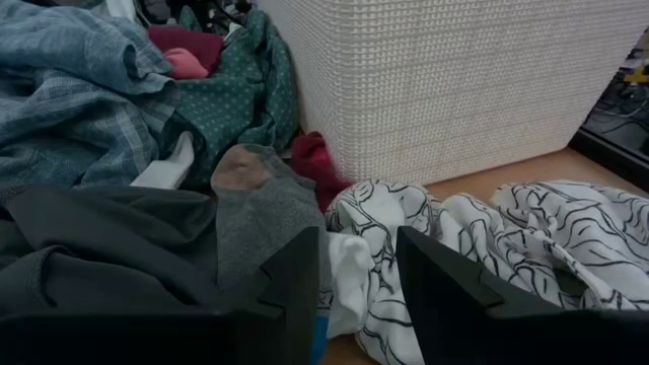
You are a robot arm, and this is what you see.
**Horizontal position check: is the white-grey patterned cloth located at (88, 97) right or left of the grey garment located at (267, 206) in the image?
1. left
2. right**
1

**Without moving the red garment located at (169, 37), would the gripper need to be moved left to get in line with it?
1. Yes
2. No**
1

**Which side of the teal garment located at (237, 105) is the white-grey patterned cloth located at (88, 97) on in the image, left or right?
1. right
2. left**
2

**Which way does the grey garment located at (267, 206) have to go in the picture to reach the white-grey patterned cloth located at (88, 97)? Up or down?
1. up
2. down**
1

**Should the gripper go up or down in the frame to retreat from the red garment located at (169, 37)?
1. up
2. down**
2

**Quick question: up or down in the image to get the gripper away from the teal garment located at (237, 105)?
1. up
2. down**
2

